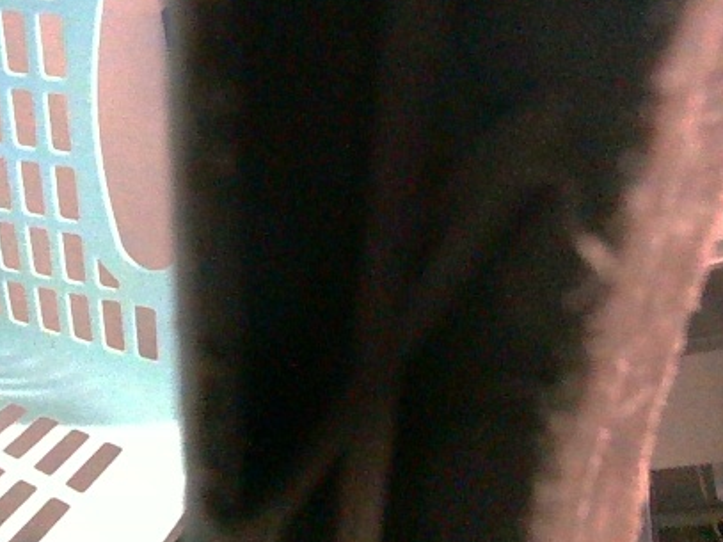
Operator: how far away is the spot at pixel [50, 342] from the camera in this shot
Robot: 291 mm.
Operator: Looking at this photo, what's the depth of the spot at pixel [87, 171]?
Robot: 258 mm.
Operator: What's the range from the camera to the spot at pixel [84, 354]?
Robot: 289 mm.
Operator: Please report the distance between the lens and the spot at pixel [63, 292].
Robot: 283 mm.
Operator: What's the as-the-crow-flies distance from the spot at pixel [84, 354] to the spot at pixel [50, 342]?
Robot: 16 mm.
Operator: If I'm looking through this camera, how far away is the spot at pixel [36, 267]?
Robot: 275 mm.
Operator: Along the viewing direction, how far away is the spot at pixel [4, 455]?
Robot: 262 mm.
